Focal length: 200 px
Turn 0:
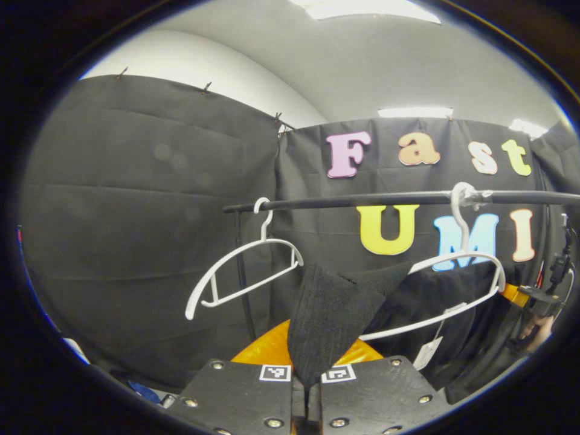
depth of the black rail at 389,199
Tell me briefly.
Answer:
23.1 cm or so.
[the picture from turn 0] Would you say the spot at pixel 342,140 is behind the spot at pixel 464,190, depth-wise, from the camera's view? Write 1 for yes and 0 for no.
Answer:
1
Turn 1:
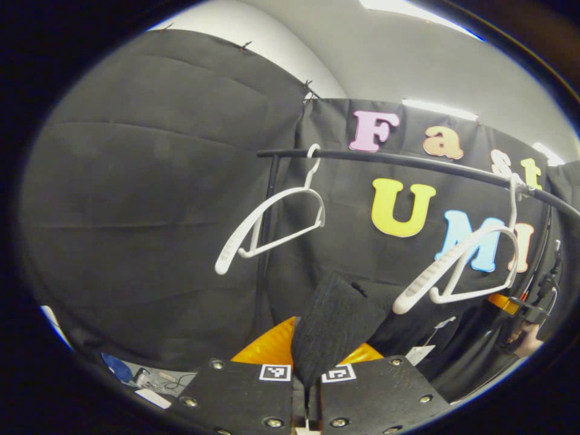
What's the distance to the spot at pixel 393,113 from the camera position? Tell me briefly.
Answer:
It's about 93.6 cm away.
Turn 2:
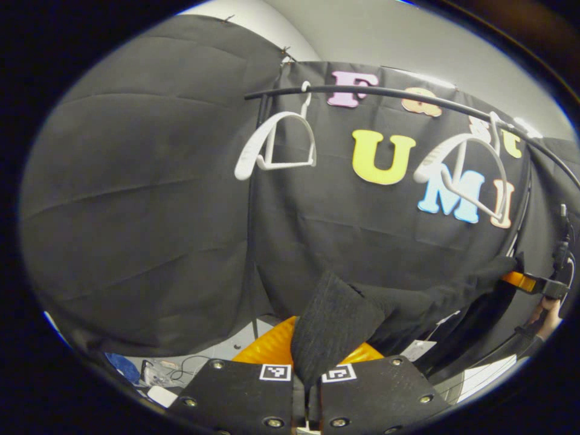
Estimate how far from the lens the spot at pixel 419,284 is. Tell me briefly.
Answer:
85.9 cm from the camera.
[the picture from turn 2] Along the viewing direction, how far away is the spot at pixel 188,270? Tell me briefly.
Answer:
Looks like 76.9 cm.
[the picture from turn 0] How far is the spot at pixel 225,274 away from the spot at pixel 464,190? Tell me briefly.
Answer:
About 95.4 cm, straight-line.
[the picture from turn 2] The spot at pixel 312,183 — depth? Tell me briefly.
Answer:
Roughly 102.8 cm from the viewpoint.
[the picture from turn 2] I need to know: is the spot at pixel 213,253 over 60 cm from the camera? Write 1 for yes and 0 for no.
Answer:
1
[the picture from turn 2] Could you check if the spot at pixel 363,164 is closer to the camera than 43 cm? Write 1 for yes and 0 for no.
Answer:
0
